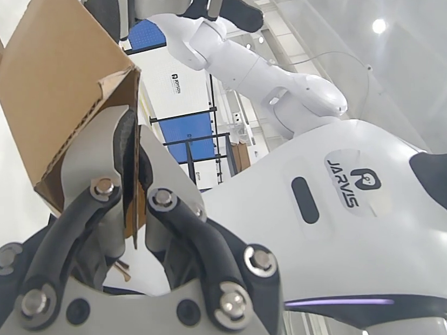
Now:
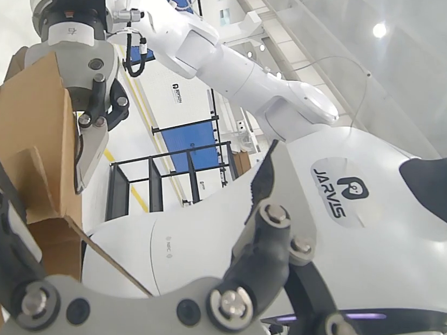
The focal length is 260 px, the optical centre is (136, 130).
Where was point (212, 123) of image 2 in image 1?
[210, 114]
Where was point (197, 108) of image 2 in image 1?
[195, 99]
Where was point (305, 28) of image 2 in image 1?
[305, 21]
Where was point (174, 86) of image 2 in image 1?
[173, 76]
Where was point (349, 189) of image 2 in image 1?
[362, 180]
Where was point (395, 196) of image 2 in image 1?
[406, 188]
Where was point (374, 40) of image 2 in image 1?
[373, 36]
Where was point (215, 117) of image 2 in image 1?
[213, 108]
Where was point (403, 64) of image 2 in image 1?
[400, 60]
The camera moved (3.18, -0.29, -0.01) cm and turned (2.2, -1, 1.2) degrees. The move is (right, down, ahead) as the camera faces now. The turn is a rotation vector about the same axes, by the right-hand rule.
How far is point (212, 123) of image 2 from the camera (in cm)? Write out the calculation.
In image 1: (210, 114)
Lens distortion: small
Corrected for the turn = (210, 114) rotated by (-2.2, 1, -1.2) degrees = (215, 122)
Shift in x = 215 − 212 = 3 px, too small to triangulate
Depth ≈ 404.8 cm
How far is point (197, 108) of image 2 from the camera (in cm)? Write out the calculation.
In image 1: (195, 99)
Lens distortion: small
Corrected for the turn = (195, 99) rotated by (-2.2, 1, -1.2) degrees = (199, 108)
Shift in x = 199 − 197 = 2 px, too small to triangulate
Depth ≈ 407.5 cm
